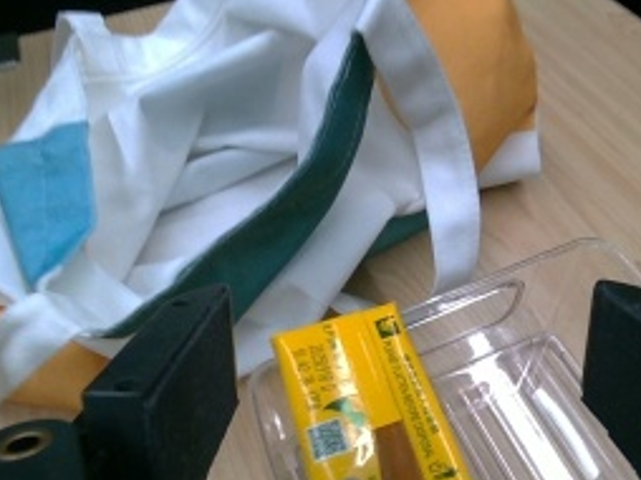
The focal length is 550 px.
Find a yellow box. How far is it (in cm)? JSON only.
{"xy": [382, 458], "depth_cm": 14.1}
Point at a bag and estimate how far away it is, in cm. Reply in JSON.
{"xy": [215, 157], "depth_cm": 34.1}
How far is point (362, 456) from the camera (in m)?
0.142
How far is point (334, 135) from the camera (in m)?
0.201
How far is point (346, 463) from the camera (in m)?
0.141
